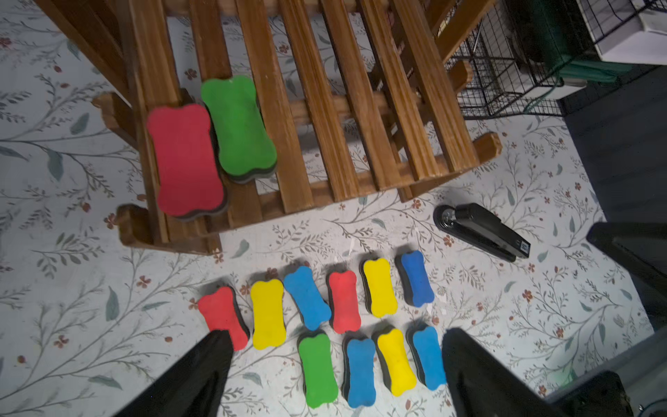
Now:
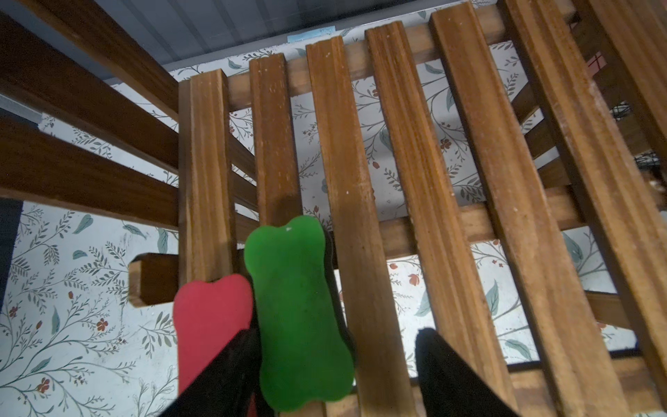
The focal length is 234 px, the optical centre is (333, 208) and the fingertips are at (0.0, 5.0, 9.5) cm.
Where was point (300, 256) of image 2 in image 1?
[240, 96]
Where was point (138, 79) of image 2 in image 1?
out of view
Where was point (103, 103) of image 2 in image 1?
out of view
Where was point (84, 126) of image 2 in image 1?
out of view
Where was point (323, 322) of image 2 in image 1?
[257, 130]
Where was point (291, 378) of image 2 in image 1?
[239, 157]
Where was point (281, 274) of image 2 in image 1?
[228, 105]
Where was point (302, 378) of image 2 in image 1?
[246, 157]
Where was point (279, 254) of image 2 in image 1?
[225, 95]
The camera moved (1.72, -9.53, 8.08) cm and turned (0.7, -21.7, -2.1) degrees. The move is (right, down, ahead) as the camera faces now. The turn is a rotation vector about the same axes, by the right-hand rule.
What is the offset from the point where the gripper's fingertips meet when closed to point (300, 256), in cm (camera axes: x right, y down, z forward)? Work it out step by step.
In image 1: (240, 96)
Lens distortion: small, but non-square pixels can throw off triangulation
Depth by eye ≈ 10.4 cm
Right of the camera = (x - centre x) · depth / focal length = (300 - 333) · 10.4 / 234 = -1.5 cm
Down from the camera = (y - centre y) · depth / focal length = (256 - 208) · 10.4 / 234 = 2.1 cm
From the fingertips = (right, down, depth) - fingertips = (-1.5, 2.1, 10.4) - (0.0, 5.0, 9.5) = (-1.5, -2.9, 0.9) cm
Between the fingers? no
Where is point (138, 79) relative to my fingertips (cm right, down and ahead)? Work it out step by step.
In image 1: out of view, so can't triangulate
Depth by eye ≈ 12.7 cm
Right of the camera ≈ -10.6 cm
Down from the camera ≈ -6.6 cm
From the fingertips = (right, down, depth) - fingertips = (-10.6, -6.6, 12.7) - (0.0, 5.0, 9.5) = (-10.6, -11.6, 3.2) cm
Between the fingers? no
